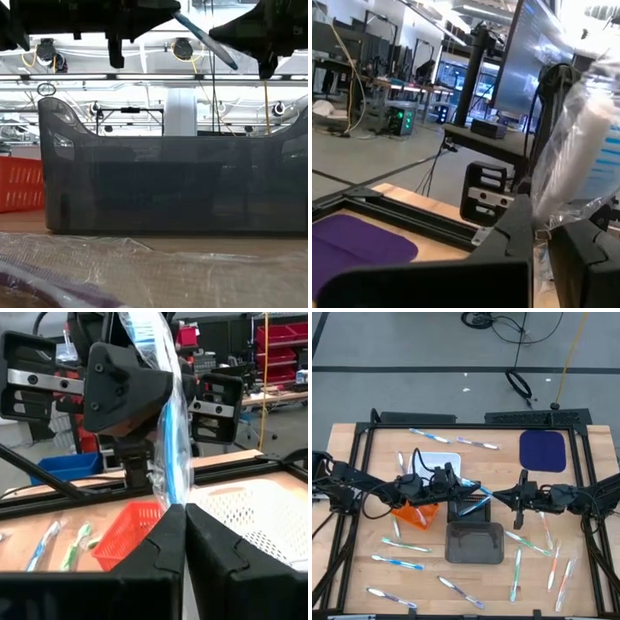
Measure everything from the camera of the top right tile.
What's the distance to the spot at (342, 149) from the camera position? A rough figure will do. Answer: Approximately 362 cm.
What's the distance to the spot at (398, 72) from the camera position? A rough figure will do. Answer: Approximately 511 cm.
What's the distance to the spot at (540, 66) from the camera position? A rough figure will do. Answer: Approximately 111 cm.
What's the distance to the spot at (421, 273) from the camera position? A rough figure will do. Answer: Approximately 4 cm.
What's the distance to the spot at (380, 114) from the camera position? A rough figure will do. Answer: Approximately 473 cm.
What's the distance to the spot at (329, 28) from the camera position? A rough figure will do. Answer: Approximately 423 cm.
